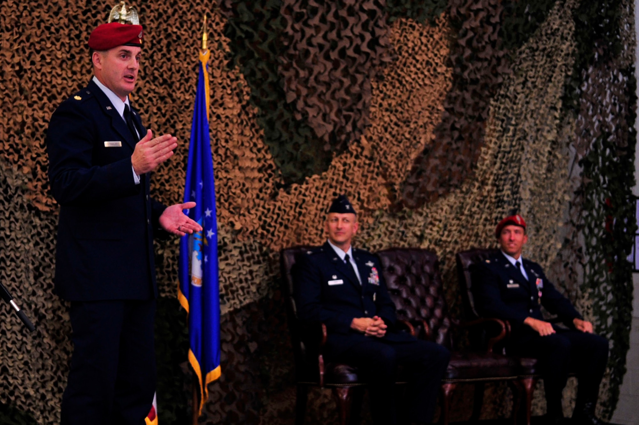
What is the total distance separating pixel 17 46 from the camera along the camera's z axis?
7.10m

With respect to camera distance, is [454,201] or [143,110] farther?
[454,201]

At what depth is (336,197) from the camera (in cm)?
880

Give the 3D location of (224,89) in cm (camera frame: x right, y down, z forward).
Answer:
(-56, -73, 812)

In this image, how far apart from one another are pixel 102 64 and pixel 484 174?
5311 millimetres

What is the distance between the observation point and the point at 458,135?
979cm

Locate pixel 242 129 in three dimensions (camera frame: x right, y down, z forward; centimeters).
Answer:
(-46, -50, 825)

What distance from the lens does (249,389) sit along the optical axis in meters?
8.20

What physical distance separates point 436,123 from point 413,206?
0.62 m

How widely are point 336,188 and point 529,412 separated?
1.90 metres

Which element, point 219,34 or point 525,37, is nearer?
point 219,34

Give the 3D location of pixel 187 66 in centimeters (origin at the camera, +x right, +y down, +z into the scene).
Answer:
(-76, -83, 787)

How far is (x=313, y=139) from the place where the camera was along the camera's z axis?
8703mm

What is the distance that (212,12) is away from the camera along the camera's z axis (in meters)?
8.04

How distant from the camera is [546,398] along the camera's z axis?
327 inches

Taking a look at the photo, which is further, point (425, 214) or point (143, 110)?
point (425, 214)

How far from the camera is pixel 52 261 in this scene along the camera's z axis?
7191 mm

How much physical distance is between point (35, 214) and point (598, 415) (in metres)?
5.13

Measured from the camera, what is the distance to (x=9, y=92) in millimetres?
7051

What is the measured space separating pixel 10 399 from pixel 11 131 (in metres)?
1.37

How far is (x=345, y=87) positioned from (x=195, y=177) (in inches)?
77.9
